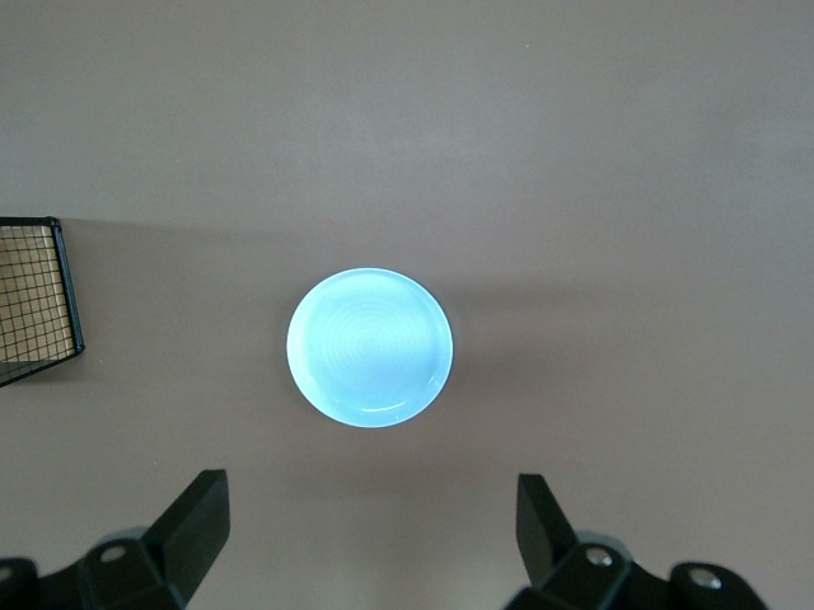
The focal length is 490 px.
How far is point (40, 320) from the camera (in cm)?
53.1
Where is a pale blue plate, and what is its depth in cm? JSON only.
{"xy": [369, 348], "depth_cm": 56.9}
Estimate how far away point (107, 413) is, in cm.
58.8
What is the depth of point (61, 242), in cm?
54.5
